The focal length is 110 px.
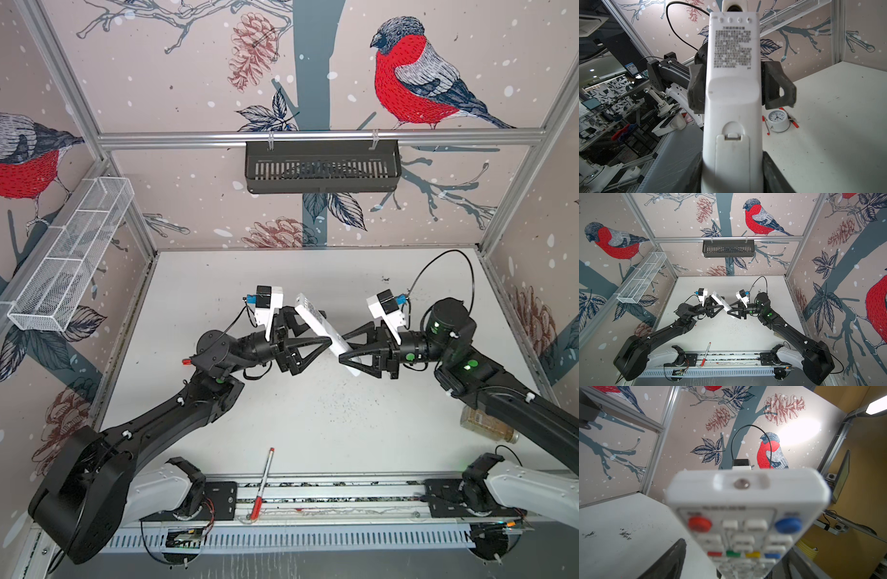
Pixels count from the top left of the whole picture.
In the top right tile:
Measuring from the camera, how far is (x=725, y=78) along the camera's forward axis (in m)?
0.091

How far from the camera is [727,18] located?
10.1 cm

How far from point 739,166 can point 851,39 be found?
0.847m

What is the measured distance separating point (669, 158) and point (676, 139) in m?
0.132

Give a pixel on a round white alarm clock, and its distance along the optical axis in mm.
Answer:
[778,120], 442 mm

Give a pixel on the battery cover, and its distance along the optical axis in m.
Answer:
(732, 158), 0.078 m

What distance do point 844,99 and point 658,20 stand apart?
0.943 metres

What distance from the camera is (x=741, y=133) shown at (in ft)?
0.269

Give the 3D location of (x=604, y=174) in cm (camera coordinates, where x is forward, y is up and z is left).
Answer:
(65.4, -44.9, 77.6)

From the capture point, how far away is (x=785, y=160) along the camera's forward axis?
0.353m

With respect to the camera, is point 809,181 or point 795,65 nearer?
point 809,181

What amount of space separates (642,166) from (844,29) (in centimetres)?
137.5

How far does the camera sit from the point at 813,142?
0.357 m

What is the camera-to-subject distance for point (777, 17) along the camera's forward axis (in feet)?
1.749

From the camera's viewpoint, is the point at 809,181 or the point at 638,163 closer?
the point at 809,181

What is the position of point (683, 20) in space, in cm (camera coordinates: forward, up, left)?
(58.7, 37.5, 26.9)

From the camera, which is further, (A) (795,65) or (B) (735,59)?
(A) (795,65)

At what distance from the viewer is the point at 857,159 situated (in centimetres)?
28.1

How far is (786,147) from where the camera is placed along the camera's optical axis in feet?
1.258
